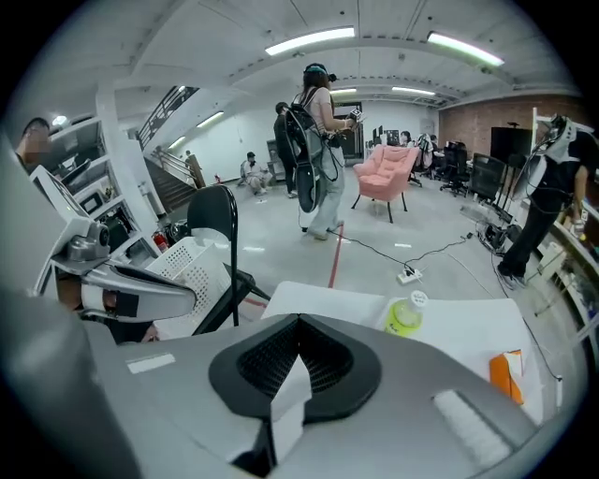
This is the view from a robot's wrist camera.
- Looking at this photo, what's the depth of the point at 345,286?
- 0.95 m.
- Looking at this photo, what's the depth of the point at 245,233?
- 1.83 m.
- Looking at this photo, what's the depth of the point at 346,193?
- 2.47 m.
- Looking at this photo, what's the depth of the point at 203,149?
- 4.04 m.
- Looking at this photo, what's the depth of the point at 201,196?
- 0.54 m.
